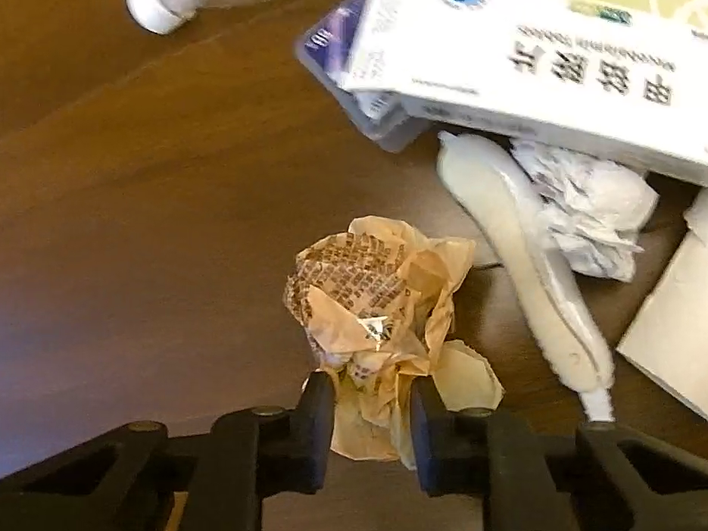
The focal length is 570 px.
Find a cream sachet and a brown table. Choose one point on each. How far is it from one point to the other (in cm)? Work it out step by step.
Cream sachet: at (532, 276), depth ≈ 20.7 cm
Brown table: at (48, 163), depth ≈ 29.1 cm
Gap across the image ≈ 26.5 cm
Depth gap = 29.1 - 20.7 = 8.4 cm
Distance = √(gap across the image² + depth gap²) = √(26.5² + 8.4²) = 27.8 cm
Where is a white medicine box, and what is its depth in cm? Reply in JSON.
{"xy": [571, 48], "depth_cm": 18.1}
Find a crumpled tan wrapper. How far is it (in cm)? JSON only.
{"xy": [375, 298], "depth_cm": 14.7}
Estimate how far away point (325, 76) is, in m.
0.221
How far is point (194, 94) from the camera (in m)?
0.266
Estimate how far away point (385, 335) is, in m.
0.142
